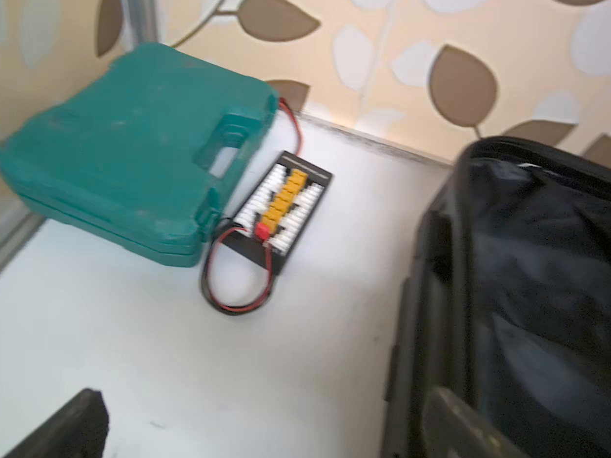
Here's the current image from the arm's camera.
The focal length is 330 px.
Q1. What left-right and up-down translation of the end effector aligns it with the suitcase at pixel x=106, y=163, leaving depth alone? Reply in plain English.
A1. 0.134 metres left and 0.003 metres up, roughly.

Q2. Still short of the suitcase at pixel x=106, y=163 after the jaws advance 0.4 metres straight ahead? Yes or no?
A2. No.

